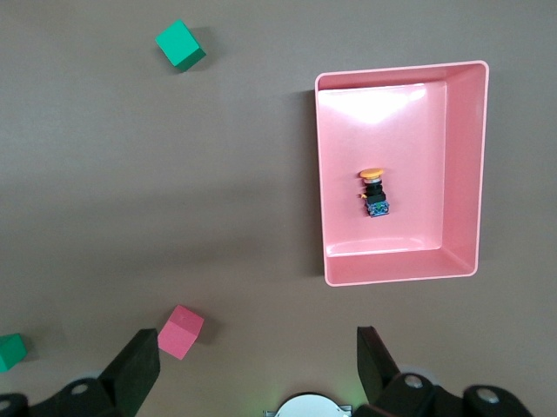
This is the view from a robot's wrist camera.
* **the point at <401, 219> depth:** 61.1 cm.
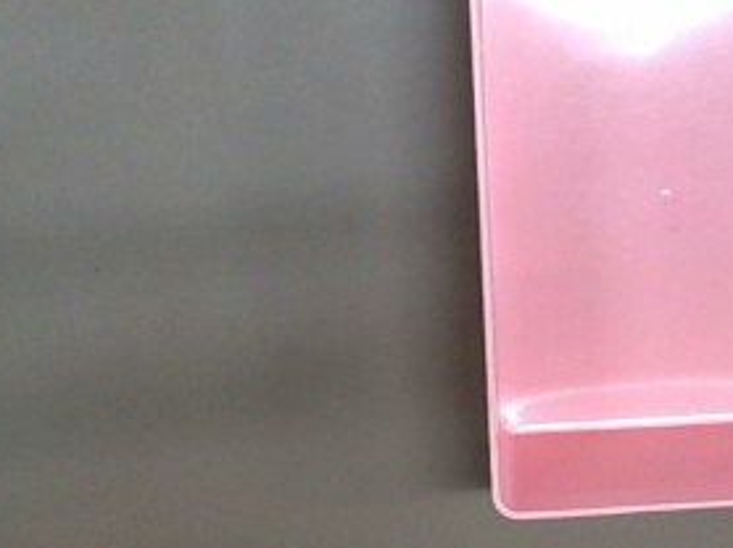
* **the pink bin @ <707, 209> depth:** 61.9 cm.
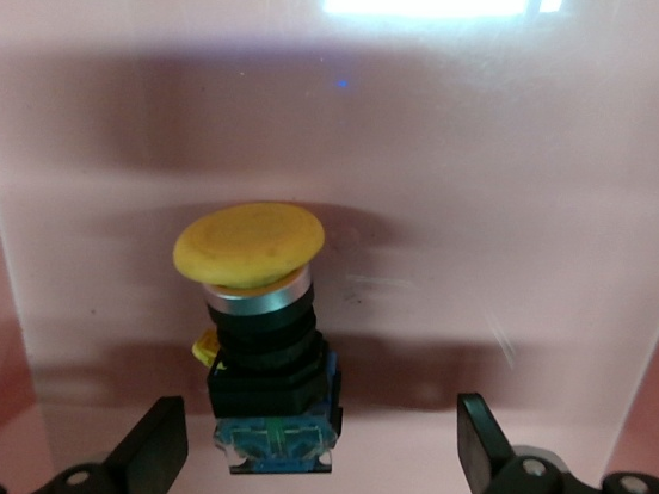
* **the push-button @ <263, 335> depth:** 12.5 cm.
